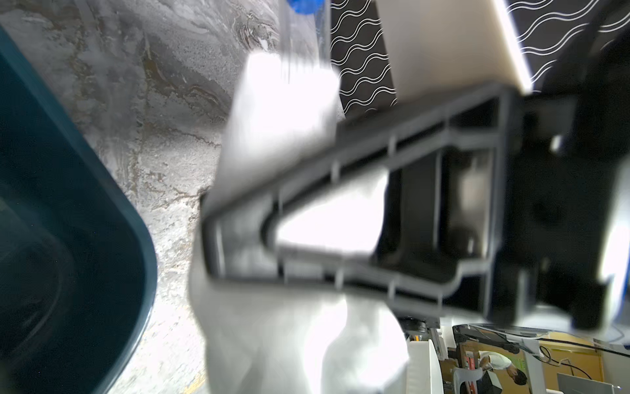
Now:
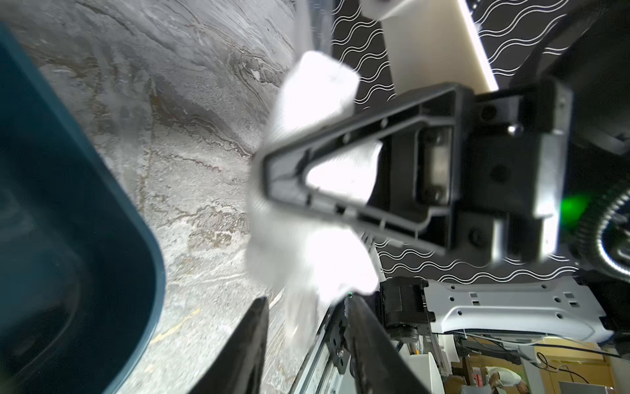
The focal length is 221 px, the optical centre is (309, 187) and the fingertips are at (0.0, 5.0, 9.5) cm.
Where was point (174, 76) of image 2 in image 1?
[172, 37]
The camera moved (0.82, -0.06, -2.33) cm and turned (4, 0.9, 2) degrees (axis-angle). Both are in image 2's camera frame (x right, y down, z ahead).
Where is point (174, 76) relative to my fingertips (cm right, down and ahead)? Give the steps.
In image 1: (172, 37)
Lens distortion: small, but non-square pixels can throw off triangulation
Depth by eye: about 23.6 cm
Right of the camera: about -14.5 cm
Down from the camera: about -11.1 cm
From the fingertips = (right, down, depth) - fingertips = (-14.5, -11.1, 23.6) - (0.0, 5.0, 9.5) = (-14.5, -16.1, 14.1) cm
Between the fingers? no
